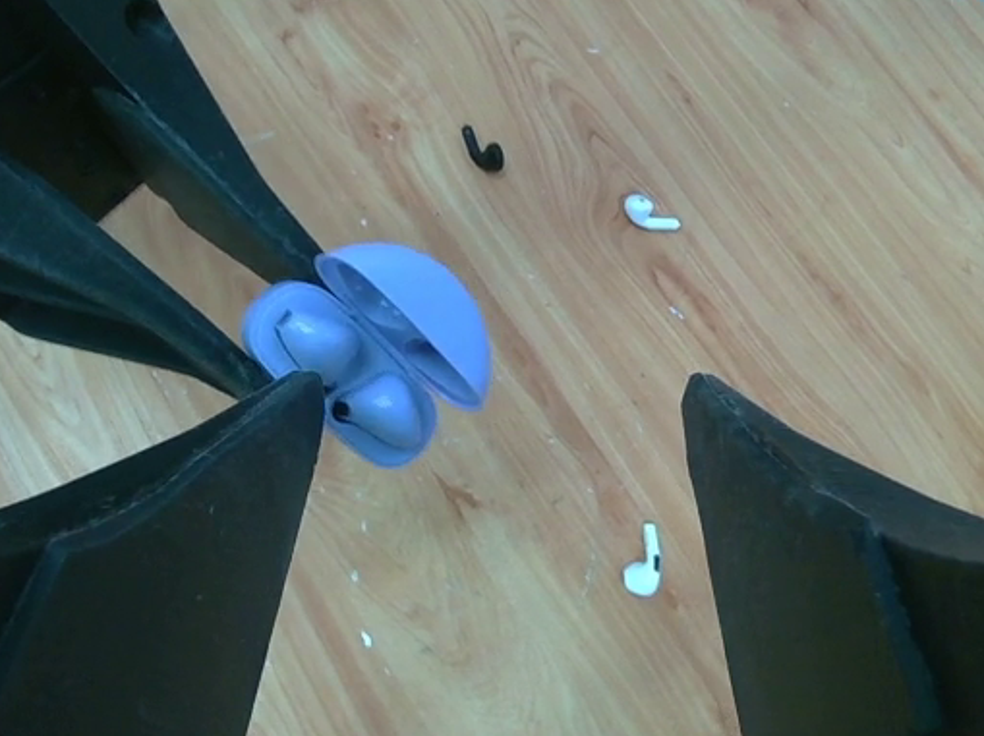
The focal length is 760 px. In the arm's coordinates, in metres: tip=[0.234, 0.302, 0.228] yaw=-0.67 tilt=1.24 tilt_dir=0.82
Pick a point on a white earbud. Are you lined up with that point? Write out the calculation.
White earbud: pixel (640, 207)
Going straight down, the gripper lands at: (489, 407)
Gap right in the picture: about 0.113 m
Gap up in the picture: about 0.155 m
Picture right, in the arm's axes = (cos(yaw), sin(yaw)) = (cos(-0.67), sin(-0.67)) = (0.784, -0.621)
Picture up, in the arm's axes = (-sin(yaw), cos(yaw)) = (0.621, 0.784)
Move = gap right * picture right + gap up * picture up = 0.113 * (0.784, -0.621) + 0.155 * (0.621, 0.784) = (0.185, 0.051) m
Target = tip + move = (0.234, 0.302) + (0.185, 0.051) = (0.419, 0.353) m
Distance to move = sqrt(0.185^2 + 0.051^2) = 0.192 m
Lined up (within 0.02 m)? 0.192 >= 0.02, so no
